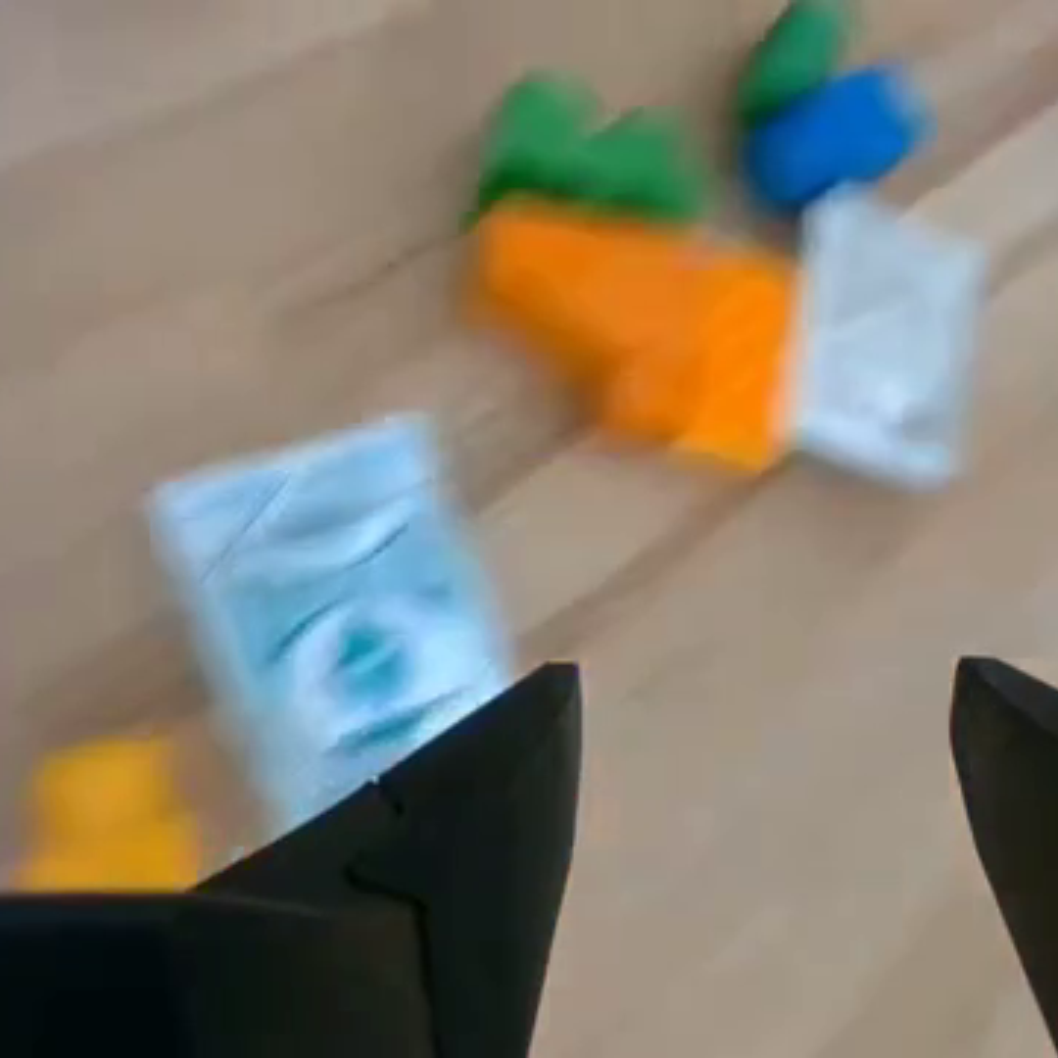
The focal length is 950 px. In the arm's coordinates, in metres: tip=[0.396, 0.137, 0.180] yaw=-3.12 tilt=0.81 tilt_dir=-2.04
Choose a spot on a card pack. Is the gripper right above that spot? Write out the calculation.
Card pack: at (330, 636)
Spot straight below the gripper: (433, 787)
Offset right in the image: about -0.033 m
Offset up in the image: about 0.033 m
Image right, in the arm's axes = (cos(yaw), sin(yaw)) = (cos(-3.12), sin(-3.12)) = (-1.000, -0.022)
Image up, in the arm's axes = (-sin(yaw), cos(yaw)) = (0.022, -1.000)
Move = offset right * image right + offset up * image up = -0.033 * (-1.000, -0.022) + 0.033 * (0.022, -1.000) = (0.034, -0.032) m
Target = tip + move = (0.396, 0.137) + (0.034, -0.032) = (0.430, 0.105) m
Length of the move = sqrt(0.034^2 + (-0.032)^2) = 0.047 m
Lined up (within 0.02 m)? 0.047 >= 0.02, so no
